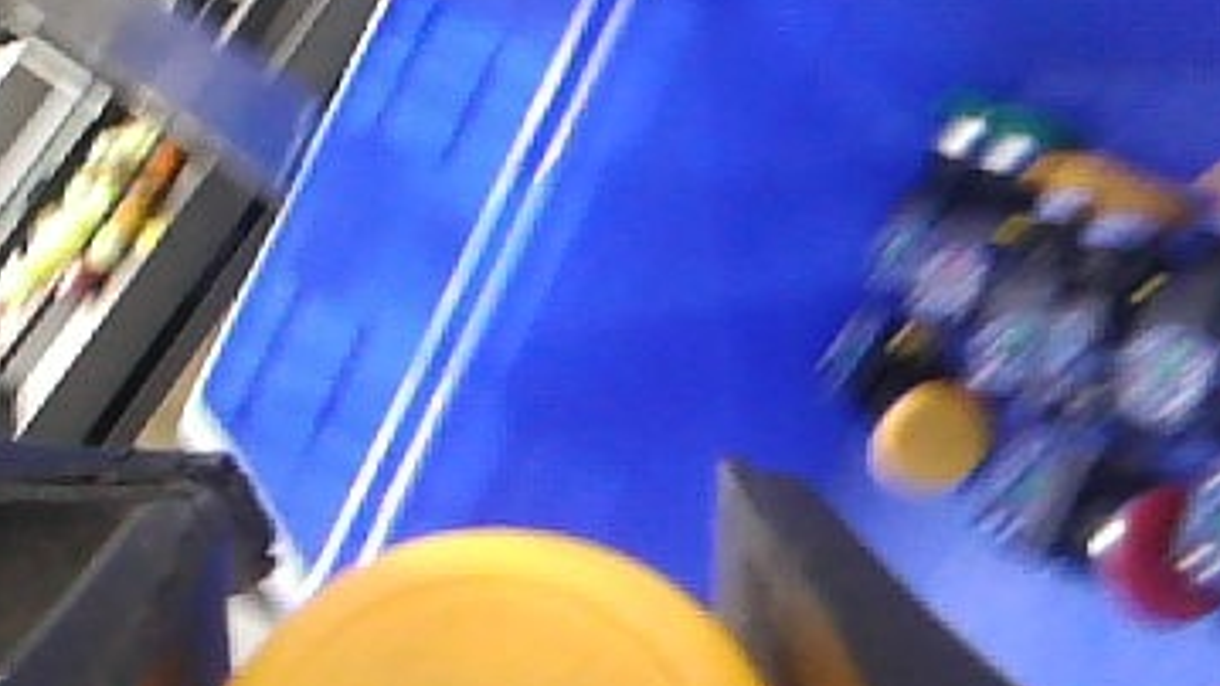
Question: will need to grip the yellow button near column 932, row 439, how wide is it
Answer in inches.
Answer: 1.7 inches

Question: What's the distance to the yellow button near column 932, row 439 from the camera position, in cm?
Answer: 57.8 centimetres

